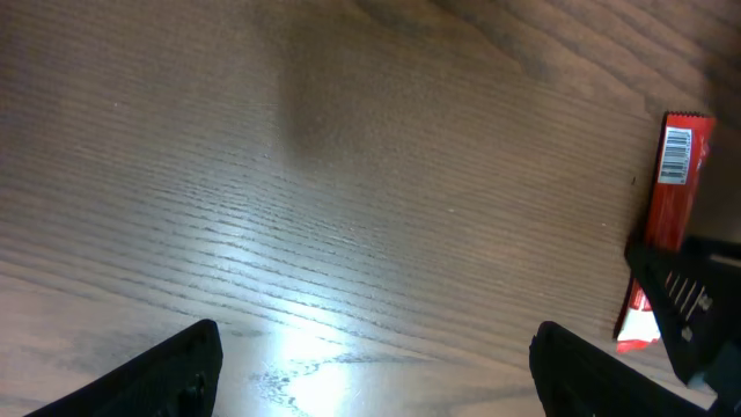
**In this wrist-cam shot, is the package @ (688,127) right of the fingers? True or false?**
True.

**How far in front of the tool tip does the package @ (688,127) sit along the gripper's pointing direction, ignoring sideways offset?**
Around 153mm forward.

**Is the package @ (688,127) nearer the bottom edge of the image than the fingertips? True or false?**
False.

